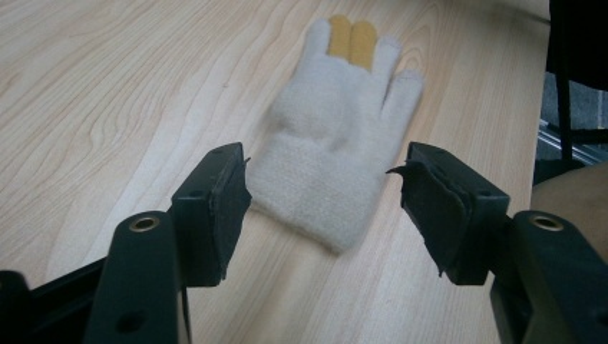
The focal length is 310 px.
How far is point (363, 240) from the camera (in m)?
0.186
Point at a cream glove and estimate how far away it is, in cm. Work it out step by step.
Position in the image: (340, 109)
Edges: (273, 104), (395, 154)
Span in pixels = sqrt((395 - 273)**2 + (154 - 104)**2) = 132 px
Physical span ~ 9.3 cm
Distance from the camera = focal length * physical span / span in pixels = 310 * 9.3 / 132 = 21.8 cm
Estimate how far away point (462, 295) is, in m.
0.178
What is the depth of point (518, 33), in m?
0.315
